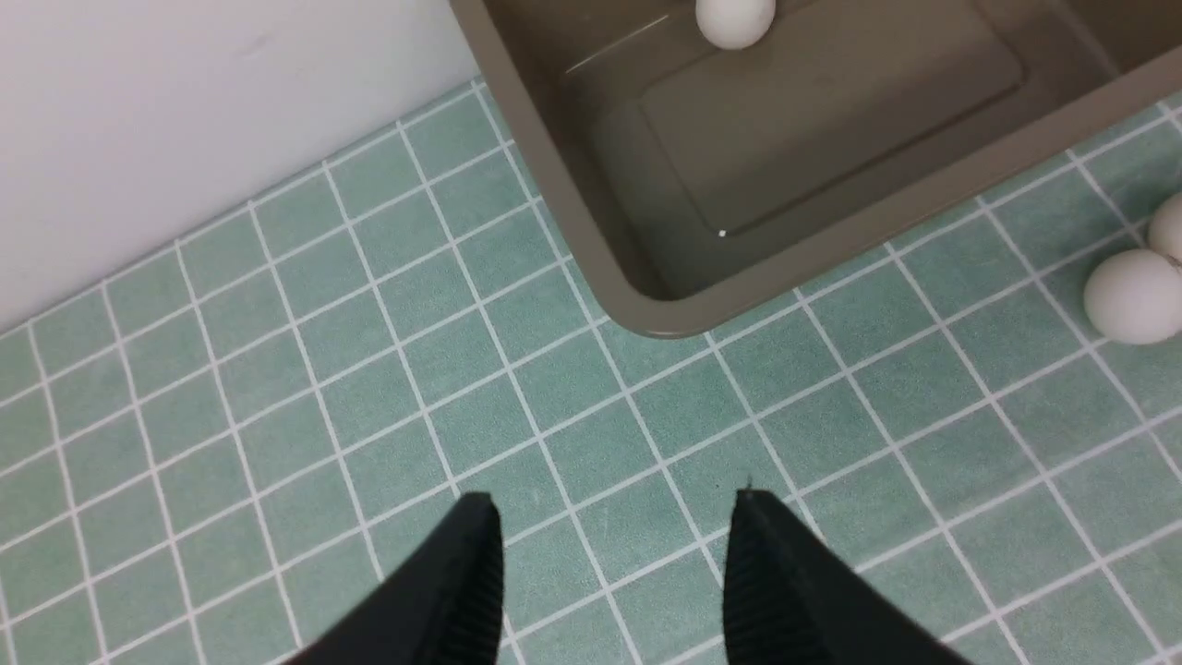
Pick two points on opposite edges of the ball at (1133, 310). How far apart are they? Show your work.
Actual span ≈ 3.8 cm
Edges: (1133, 250), (1133, 344)
Span in pixels = 344 − 250 = 94 px
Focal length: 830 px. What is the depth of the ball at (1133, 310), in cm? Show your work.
Distance from the camera = focal length × actual span / span in pixels = 830 × 3.8 / 94 = 33.6 cm
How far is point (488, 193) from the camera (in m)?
0.45
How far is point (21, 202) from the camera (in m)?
0.41
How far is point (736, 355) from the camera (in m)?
0.40
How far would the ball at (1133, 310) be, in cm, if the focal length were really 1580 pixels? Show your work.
Distance from the camera = focal length × actual span / span in pixels = 1580 × 3.8 / 94 = 63.9 cm
